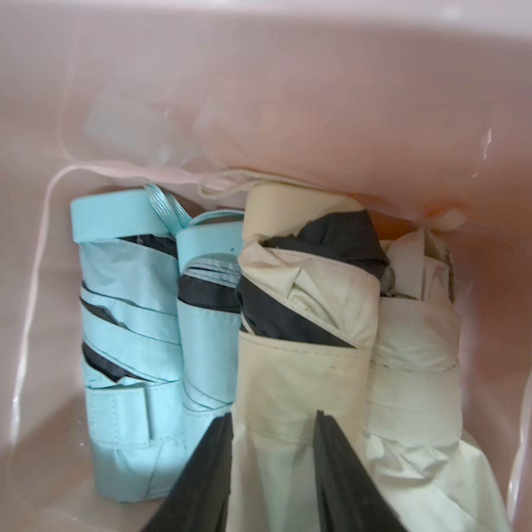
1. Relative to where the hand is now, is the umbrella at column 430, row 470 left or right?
Right
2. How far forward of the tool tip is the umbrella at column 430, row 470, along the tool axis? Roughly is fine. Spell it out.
Twelve millimetres
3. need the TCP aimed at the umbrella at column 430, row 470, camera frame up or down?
Down
